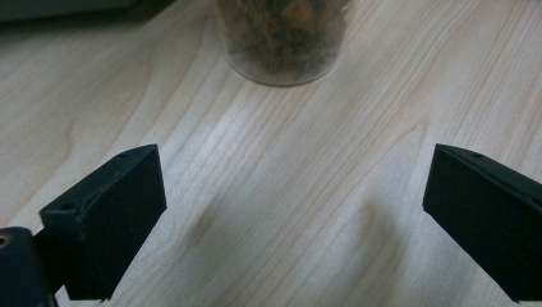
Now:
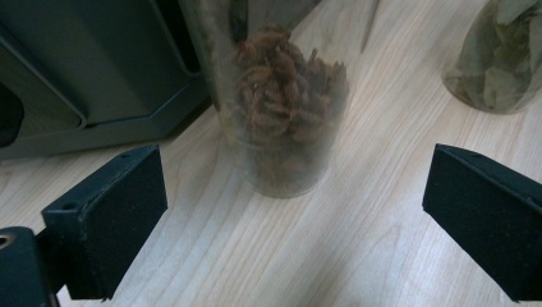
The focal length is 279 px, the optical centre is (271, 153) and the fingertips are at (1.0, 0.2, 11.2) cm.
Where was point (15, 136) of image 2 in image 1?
out of view
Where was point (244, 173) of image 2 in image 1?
[234, 59]
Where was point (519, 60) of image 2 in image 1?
out of view
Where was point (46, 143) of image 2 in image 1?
out of view
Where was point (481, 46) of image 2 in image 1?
out of view
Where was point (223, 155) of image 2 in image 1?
[208, 39]
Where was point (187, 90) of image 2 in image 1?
out of view
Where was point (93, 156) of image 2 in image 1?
[44, 38]
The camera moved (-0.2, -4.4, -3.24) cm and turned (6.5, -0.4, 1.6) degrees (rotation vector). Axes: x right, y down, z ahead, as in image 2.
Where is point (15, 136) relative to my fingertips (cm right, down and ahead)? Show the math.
Match in image 1: out of view, so can't triangulate
Depth: about 13.6 cm
Right of the camera = (x - centre x) * depth / focal length = (15 - 271) * 13.6 / 279 = -12.5 cm
Down from the camera = (y - centre y) * depth / focal length = (136 - 153) * 13.6 / 279 = -0.8 cm
From the fingertips = (right, down, depth) - fingertips = (-12.5, -0.8, 13.6) - (1.0, 0.2, 11.2) = (-13.5, -1.0, 2.4) cm
Between the fingers? no
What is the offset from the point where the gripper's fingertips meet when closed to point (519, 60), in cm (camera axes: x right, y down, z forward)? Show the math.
Match in image 1: out of view, so can't triangulate
Depth: about 16.1 cm
Right of the camera: about 14.5 cm
Down from the camera: about -5.4 cm
From the fingertips = (right, down, depth) - fingertips = (14.5, -5.4, 16.1) - (1.0, 0.2, 11.2) = (13.5, -5.6, 4.9) cm
Between the fingers? no
